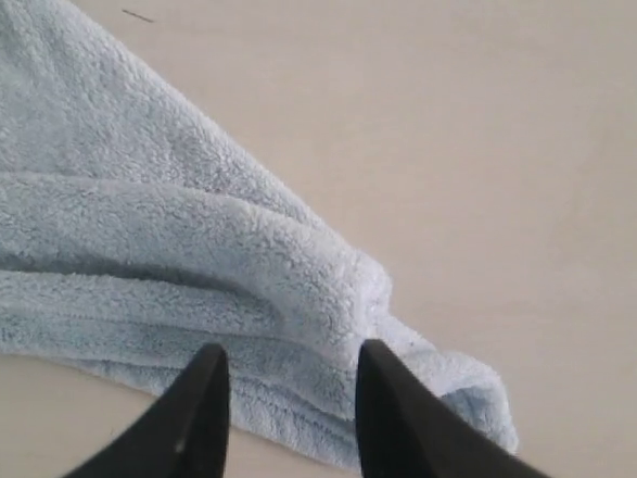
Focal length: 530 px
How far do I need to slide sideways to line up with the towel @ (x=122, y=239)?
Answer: Left: 7.7 cm.
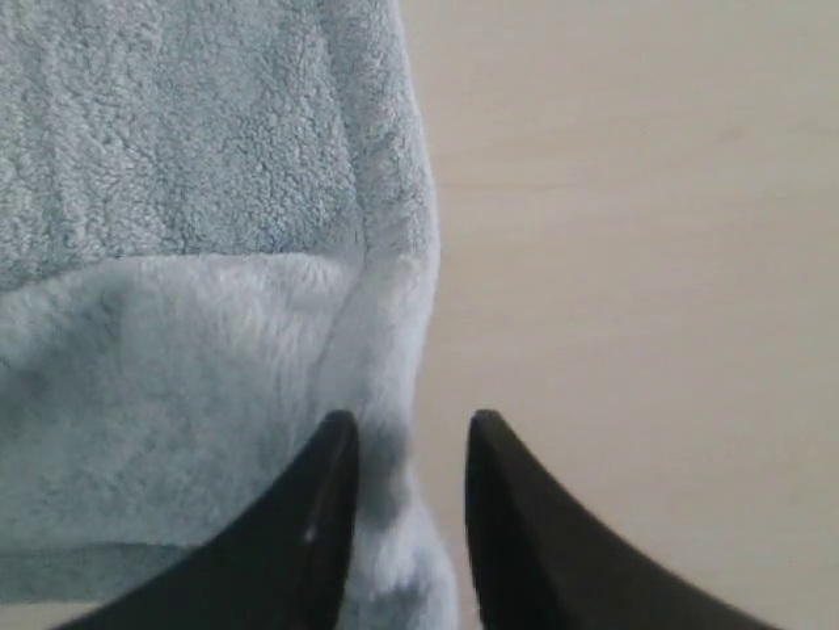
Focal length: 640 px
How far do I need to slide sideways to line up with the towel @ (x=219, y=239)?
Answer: Left: 5.2 cm.
